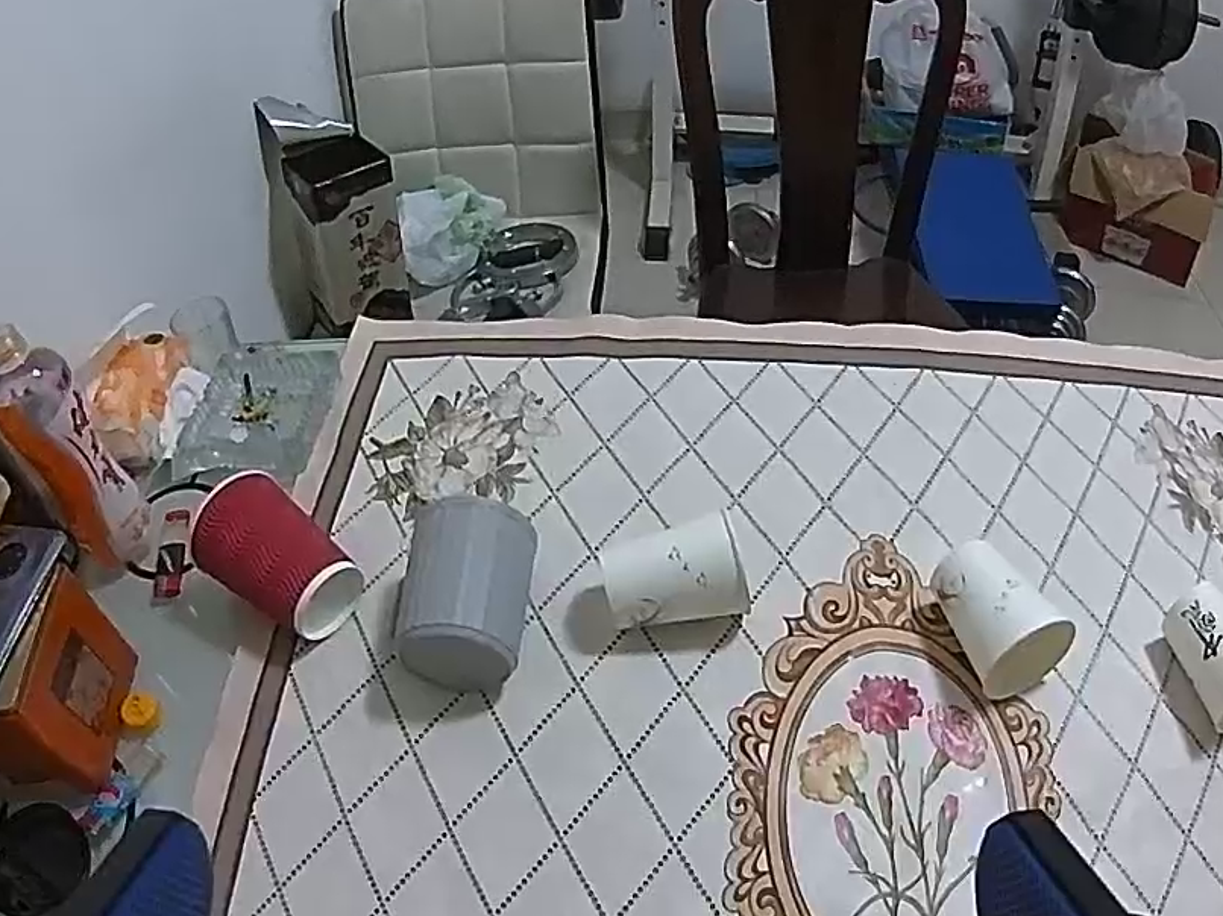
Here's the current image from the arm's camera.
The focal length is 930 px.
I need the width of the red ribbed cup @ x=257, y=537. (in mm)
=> Just about 72 mm.
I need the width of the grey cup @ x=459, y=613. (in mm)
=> Just about 79 mm.
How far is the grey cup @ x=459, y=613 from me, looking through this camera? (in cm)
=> 54.6 cm.
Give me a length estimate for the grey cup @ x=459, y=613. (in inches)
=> That's around 4.8 in.
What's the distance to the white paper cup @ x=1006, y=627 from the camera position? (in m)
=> Looks like 0.525 m.
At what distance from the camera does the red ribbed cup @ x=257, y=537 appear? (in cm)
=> It's about 59.6 cm away.
